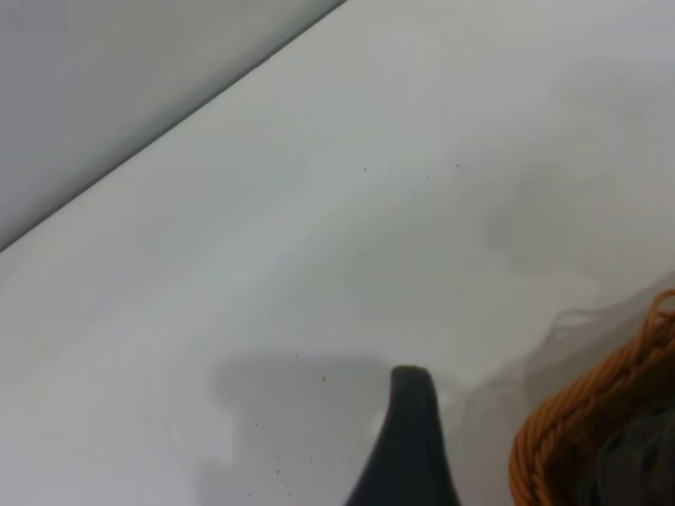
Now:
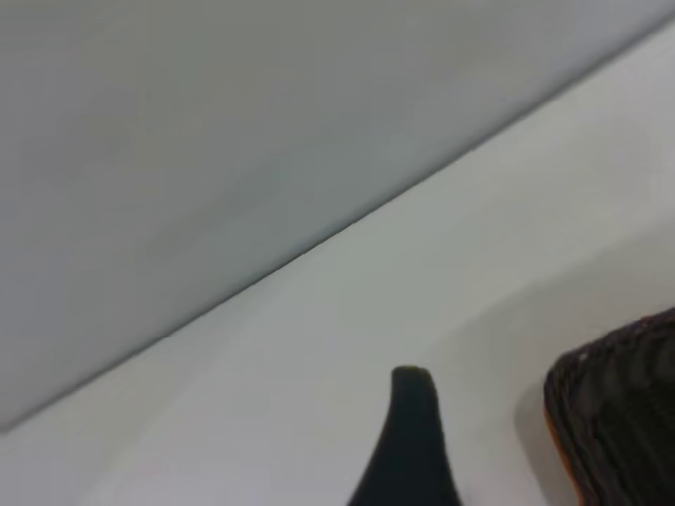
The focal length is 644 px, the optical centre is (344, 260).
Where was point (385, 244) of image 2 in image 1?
[214, 168]
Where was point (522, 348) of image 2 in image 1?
[443, 319]
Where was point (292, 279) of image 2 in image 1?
[58, 241]
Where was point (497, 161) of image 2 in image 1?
[378, 22]
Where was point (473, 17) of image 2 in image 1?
out of view
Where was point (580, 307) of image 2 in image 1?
[521, 246]
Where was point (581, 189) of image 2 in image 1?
[507, 61]
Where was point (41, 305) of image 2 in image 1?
out of view
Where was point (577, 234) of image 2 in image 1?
[507, 133]
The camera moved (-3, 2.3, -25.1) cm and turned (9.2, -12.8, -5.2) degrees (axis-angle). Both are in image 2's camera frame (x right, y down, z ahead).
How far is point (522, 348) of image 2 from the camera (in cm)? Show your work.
In image 1: (443, 319)
Lens distortion: small
Without the rotation = (443, 319) rotated by (-9.2, 12.8, 5.2) degrees = (592, 450)
Shift in y = 450 - 348 = 102 px
Pixels from centre = 450 - 260 = 190 px
Depth = (focal length * move down - pixels from centre * move ahead) / shift = (644 * 2.3 - 190 * (-25.1)) / 102 = (1481.2 - (-4769)) / 102 = 6250.2 / 102 = 61.3 cm
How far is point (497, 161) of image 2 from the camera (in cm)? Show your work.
In image 1: (378, 22)
Lens distortion: small
Without the rotation = (378, 22) rotated by (-9.2, 12.8, 5.2) degrees = (539, 138)
Shift in x = 539 - 497 = 42 px
Pixels from centre = 539 - 344 = 195 px
Depth = (focal length * move right - pixels from centre * move ahead) / shift = (644 * (-3) - 195 * (-25.1)) / 42 = (-1932 - (-4894.5)) / 42 = 2962.5 / 42 = 70.5 cm
